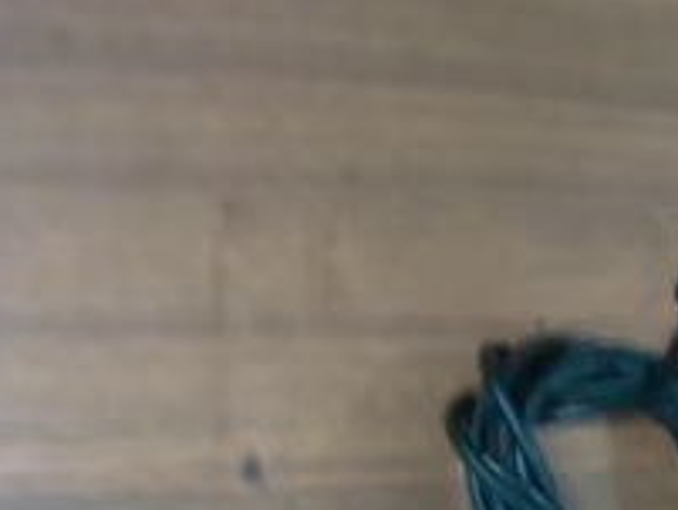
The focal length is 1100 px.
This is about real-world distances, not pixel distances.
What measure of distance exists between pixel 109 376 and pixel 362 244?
0.315 ft

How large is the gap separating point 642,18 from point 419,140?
4.91 inches

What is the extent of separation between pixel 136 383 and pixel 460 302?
0.113m

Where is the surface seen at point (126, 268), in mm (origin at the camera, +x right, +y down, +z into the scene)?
(-66, 6, 388)

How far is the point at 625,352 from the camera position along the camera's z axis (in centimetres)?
38.3

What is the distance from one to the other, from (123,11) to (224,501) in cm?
17.6

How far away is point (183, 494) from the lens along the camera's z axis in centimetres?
36.3

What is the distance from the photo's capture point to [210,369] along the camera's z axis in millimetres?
380

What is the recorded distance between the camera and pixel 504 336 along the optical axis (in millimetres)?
403

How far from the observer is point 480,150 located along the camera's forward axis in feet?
1.417

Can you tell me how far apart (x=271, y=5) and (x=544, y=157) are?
0.115 metres

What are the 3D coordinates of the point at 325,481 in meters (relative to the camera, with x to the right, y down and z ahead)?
(-0.004, 0.075, 0.372)

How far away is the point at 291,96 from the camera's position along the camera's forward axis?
1.395 feet

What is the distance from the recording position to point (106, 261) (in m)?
0.388

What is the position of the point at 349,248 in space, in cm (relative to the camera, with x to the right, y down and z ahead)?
(0.5, -0.2, 40.6)

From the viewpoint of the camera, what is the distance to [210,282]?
1.285 ft

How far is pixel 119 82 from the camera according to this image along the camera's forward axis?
41.3cm
